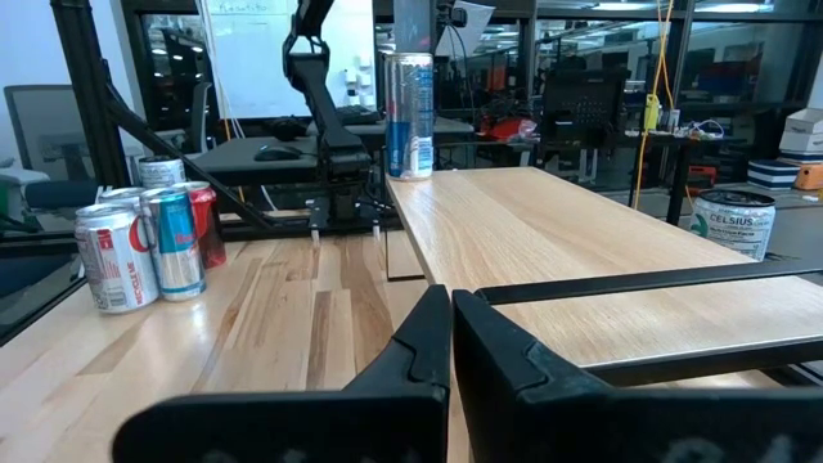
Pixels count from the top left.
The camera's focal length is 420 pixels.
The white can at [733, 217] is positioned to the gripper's right.
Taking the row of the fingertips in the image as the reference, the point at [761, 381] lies below it.
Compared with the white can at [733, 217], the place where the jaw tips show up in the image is lower.
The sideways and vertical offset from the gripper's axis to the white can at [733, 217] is 9.7 inches to the right and 2.1 inches down.
